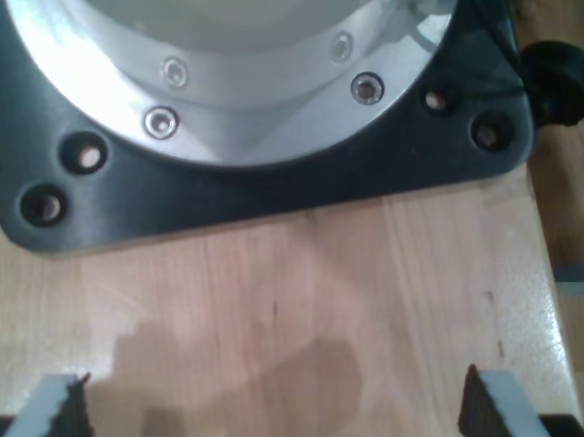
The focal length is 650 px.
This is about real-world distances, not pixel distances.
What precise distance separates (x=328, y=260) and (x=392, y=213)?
23mm

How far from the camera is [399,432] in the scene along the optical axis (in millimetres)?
181

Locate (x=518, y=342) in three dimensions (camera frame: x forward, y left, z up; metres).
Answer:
(0.184, -0.063, -0.035)

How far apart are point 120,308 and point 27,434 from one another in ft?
0.240

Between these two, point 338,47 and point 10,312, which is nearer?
point 338,47

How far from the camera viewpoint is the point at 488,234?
0.187m

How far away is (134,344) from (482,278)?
9.9cm

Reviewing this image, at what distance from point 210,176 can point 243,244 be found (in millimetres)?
25

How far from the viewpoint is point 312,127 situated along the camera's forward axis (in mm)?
160

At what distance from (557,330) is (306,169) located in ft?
0.282

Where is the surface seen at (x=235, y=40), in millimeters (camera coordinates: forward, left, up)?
(99, 9, 27)

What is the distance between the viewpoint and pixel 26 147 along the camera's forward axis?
0.177m

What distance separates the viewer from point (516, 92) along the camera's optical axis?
0.187 m

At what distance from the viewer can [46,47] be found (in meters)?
0.164

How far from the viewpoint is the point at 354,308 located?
0.601ft

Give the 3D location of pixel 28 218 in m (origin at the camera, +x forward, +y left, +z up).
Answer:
(0.176, 0.070, 0.000)

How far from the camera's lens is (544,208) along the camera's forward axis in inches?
39.74

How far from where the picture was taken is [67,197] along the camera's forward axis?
177mm

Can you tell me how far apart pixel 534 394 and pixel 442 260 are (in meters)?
0.045

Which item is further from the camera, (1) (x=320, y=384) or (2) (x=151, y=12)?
(1) (x=320, y=384)
